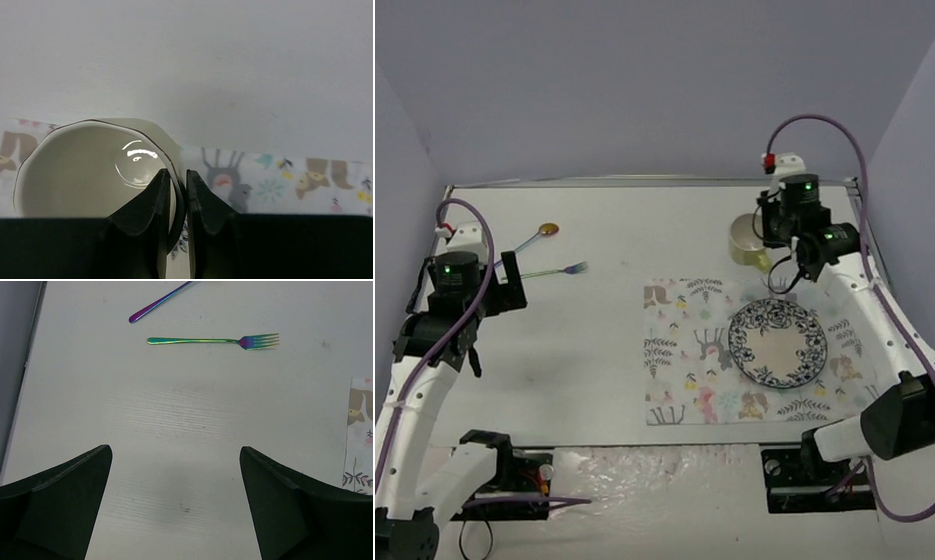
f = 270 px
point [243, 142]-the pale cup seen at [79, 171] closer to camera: pale cup seen at [79, 171]
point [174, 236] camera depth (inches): 5
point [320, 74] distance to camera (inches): 17
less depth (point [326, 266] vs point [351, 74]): point [326, 266]
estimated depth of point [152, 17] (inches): 16
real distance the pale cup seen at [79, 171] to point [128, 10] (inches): 13
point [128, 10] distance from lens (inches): 16
